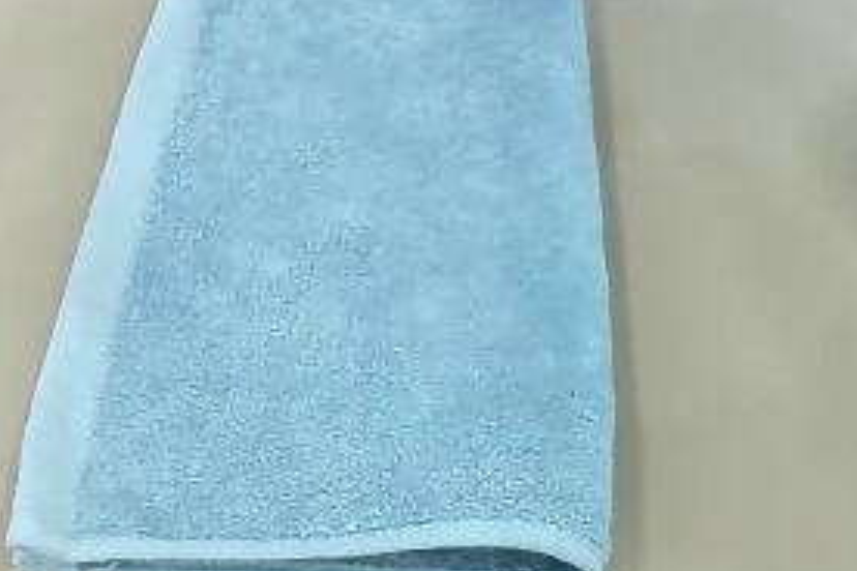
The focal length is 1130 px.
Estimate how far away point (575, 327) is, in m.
0.36
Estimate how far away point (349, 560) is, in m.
0.31
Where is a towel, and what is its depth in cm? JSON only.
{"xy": [324, 373], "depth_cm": 34.6}
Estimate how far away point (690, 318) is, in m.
0.38
